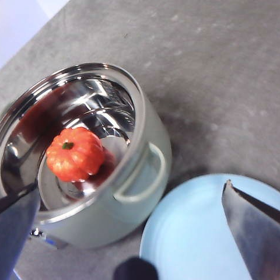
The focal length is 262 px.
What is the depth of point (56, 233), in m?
0.300
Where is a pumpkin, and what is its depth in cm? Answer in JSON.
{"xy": [74, 154], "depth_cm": 35.1}
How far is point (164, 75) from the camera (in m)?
0.514
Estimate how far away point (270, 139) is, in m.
0.371
